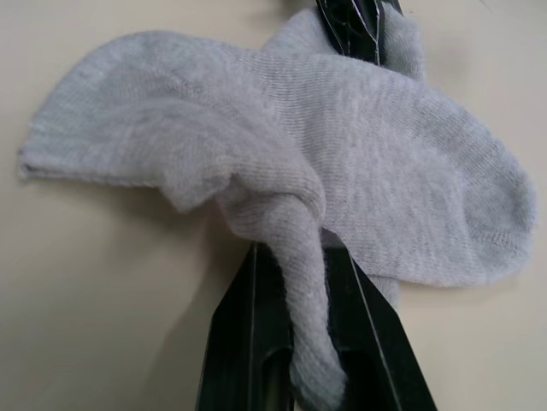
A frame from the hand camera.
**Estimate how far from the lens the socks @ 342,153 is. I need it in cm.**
About 10.0 cm from the camera.

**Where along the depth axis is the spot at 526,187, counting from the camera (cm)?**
11.7 cm or so.

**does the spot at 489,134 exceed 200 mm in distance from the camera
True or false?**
False

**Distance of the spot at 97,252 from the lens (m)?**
Roughly 0.086 m from the viewpoint.

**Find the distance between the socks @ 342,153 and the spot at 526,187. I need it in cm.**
approx 7.1 cm

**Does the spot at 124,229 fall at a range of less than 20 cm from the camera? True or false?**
True

